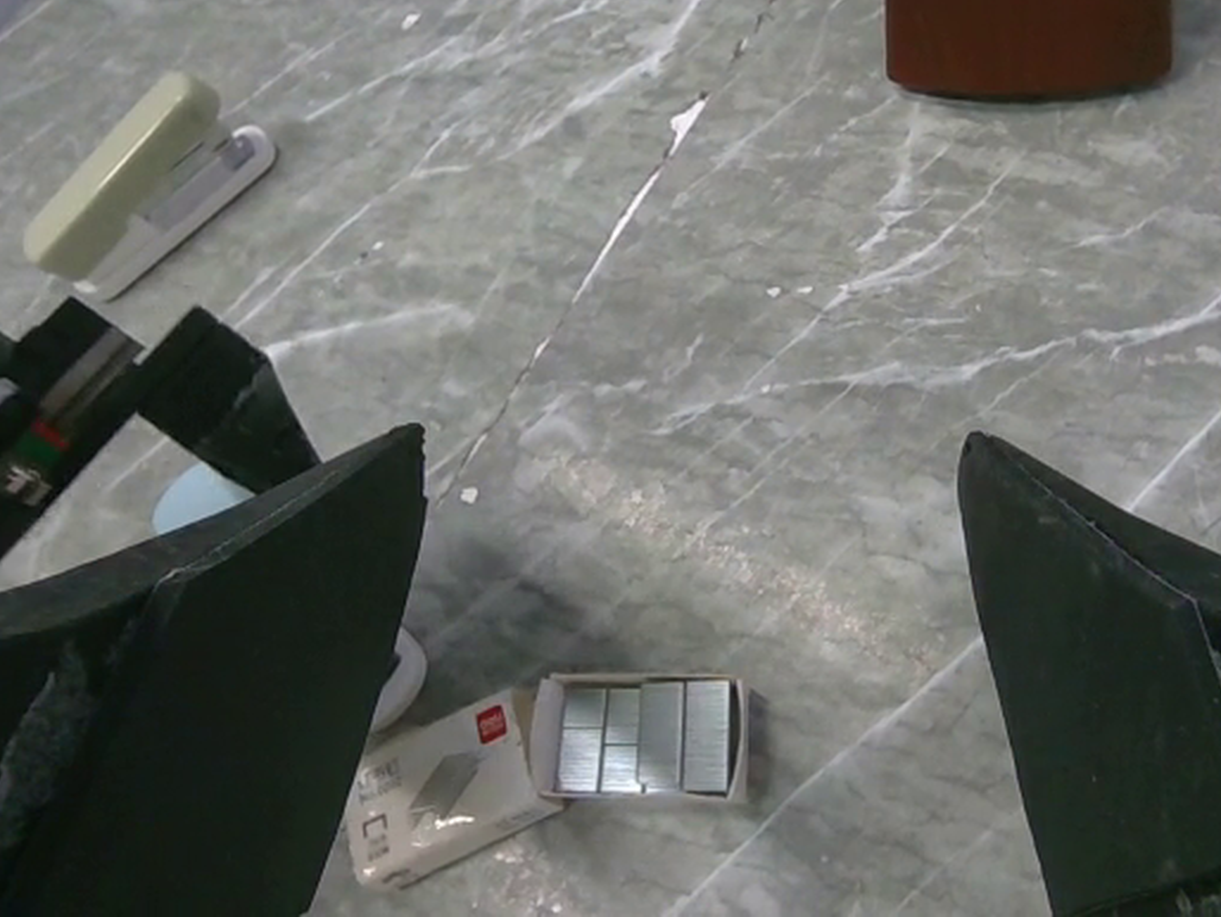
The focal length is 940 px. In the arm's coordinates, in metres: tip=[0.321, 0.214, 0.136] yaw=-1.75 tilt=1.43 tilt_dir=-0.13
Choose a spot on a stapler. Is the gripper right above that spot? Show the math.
Stapler: at (169, 167)
Spot straight below the gripper: (854, 644)
Offset right in the picture: about -0.275 m
Offset up in the picture: about 0.208 m
Picture right, in the arm's axes = (cos(yaw), sin(yaw)) = (cos(-1.75), sin(-1.75)) = (-0.178, -0.984)
Picture up, in the arm's axes = (-sin(yaw), cos(yaw)) = (0.984, -0.178)
Move = offset right * picture right + offset up * picture up = -0.275 * (-0.178, -0.984) + 0.208 * (0.984, -0.178) = (0.254, 0.234) m
Target = tip + move = (0.321, 0.214) + (0.254, 0.234) = (0.575, 0.448) m
Distance to move = sqrt(0.254^2 + 0.234^2) = 0.345 m
Lined up (within 0.02 m)? 0.345 >= 0.02, so no
